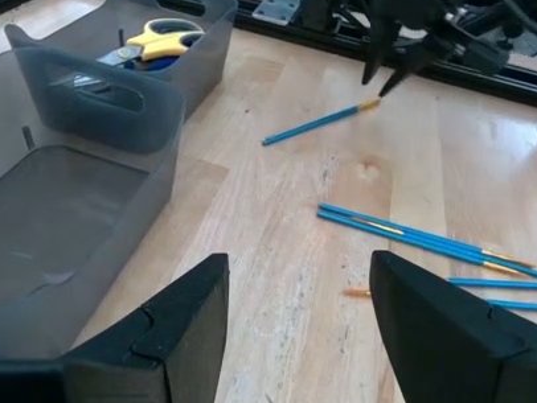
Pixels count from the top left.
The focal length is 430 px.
Input: Does the hand show up to the right of the blue shaft at pixel (349, 111) in the frame?
1. No 2. Yes
Output: 1.
Input: Is 0.3 m of forward travel too little to carry the fingertips to the point where they line up with the blue shaft at pixel (349, 111)?
1. Yes 2. No
Output: 1.
